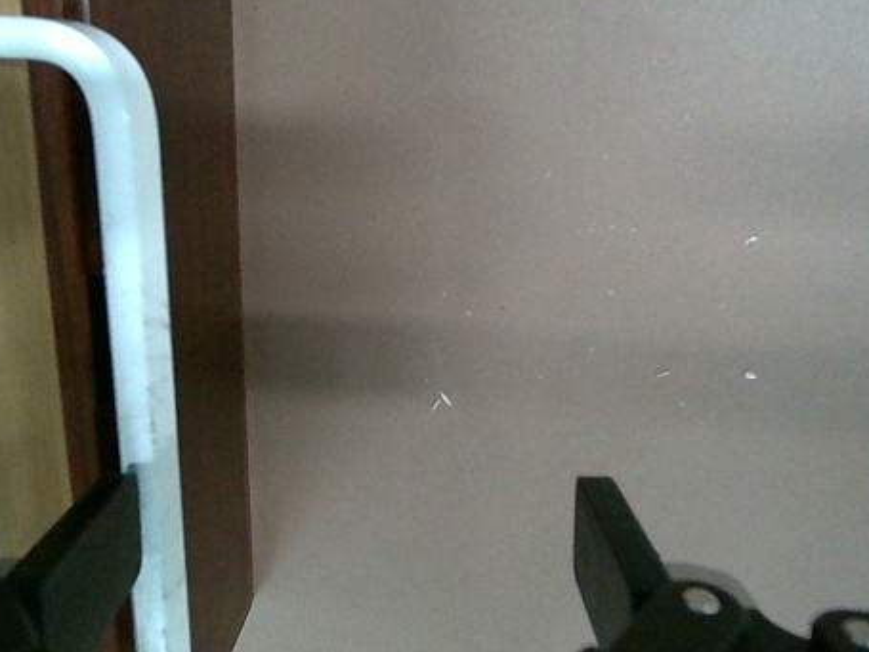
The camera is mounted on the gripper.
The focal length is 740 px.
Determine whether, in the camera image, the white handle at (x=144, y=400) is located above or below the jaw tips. Above.
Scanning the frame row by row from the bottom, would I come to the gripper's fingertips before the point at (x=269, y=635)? No.
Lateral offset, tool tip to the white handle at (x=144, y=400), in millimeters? 41 mm to the left.
